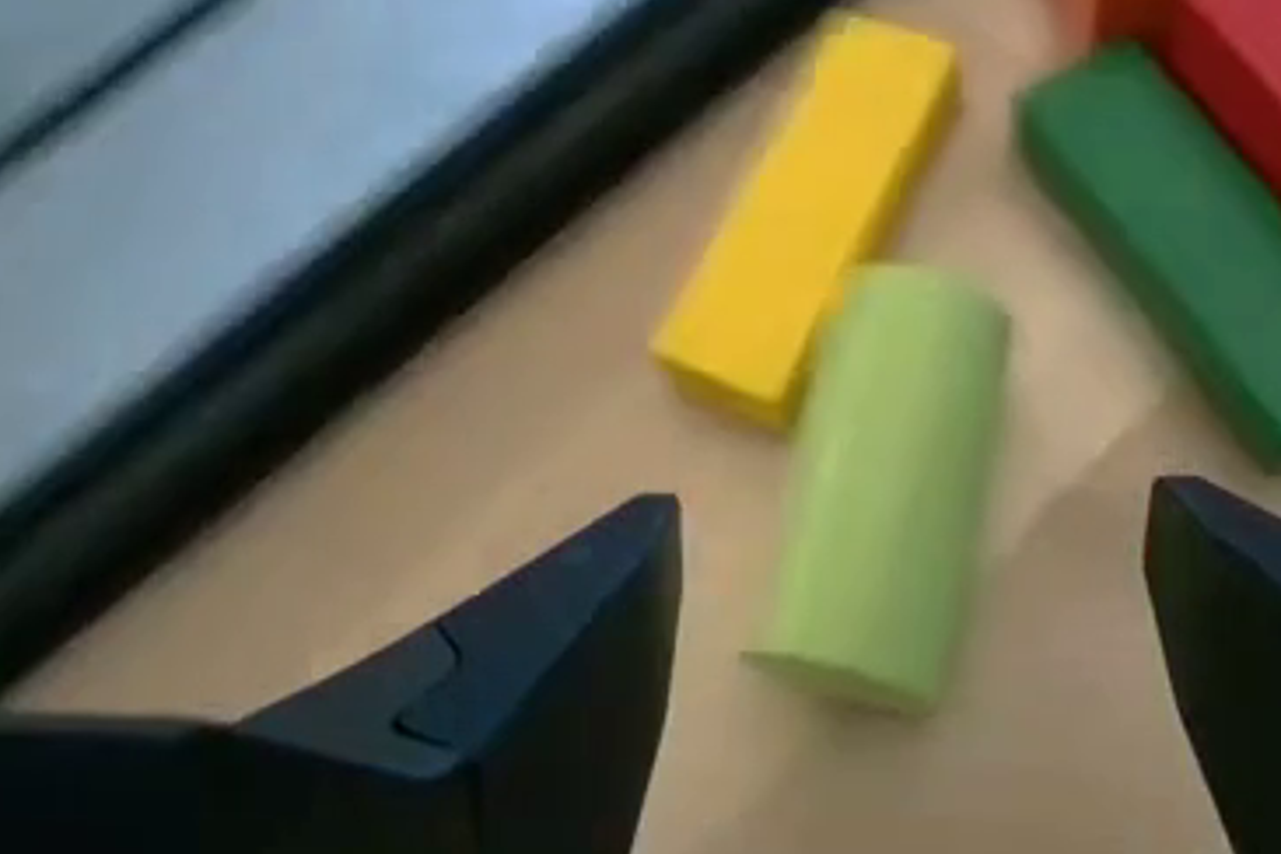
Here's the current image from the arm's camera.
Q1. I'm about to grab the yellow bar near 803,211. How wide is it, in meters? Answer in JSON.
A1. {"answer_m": 0.027}

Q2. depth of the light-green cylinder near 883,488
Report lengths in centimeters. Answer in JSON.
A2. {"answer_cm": 16.0}

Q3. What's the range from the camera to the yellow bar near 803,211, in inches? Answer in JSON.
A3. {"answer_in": 7.6}

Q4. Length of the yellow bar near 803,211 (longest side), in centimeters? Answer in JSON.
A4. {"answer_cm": 7.8}

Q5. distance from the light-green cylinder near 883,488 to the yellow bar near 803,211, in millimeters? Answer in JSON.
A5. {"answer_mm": 56}

